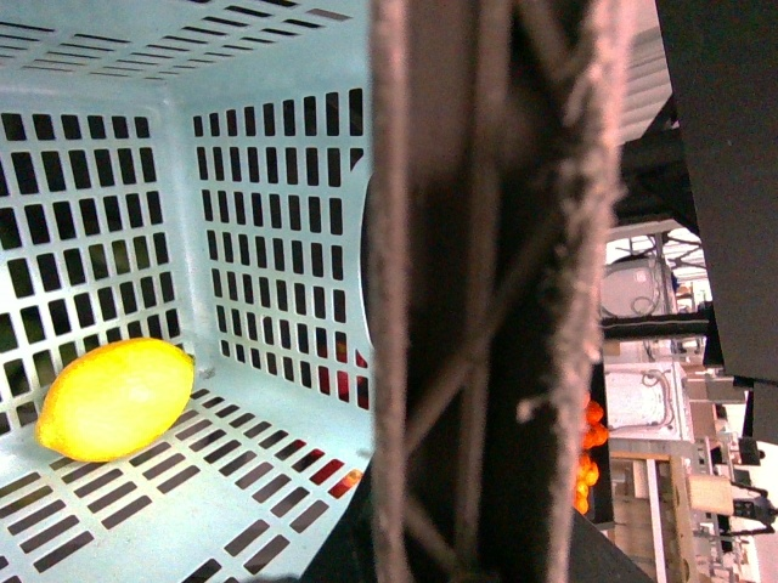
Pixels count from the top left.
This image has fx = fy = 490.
<question>What's the actual width across the lemon?
(1) 19 mm (2) 44 mm (3) 67 mm (4) 29 mm</question>
<answer>3</answer>
<question>Tell me how far into the scene the lemon sits, measured from the camera.
(1) 264 mm (2) 1090 mm (3) 537 mm</question>
<answer>1</answer>
